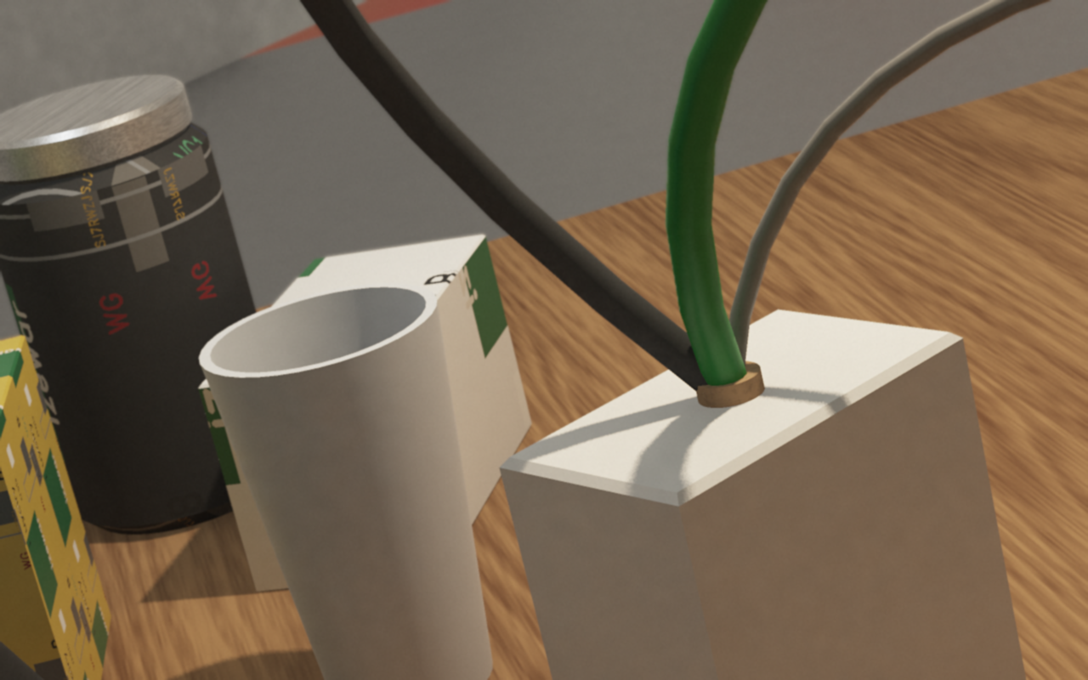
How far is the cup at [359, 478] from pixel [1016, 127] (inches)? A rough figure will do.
The distance is about 20 inches.
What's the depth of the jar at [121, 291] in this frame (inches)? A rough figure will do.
Estimated at 34 inches.
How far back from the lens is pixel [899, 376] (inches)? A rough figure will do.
Looks like 24 inches.
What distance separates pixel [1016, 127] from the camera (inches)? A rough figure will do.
45 inches.
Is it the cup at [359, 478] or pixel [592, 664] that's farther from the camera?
I'd go with the cup at [359, 478].
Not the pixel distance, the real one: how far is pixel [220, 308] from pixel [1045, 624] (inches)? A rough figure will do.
roughly 13 inches
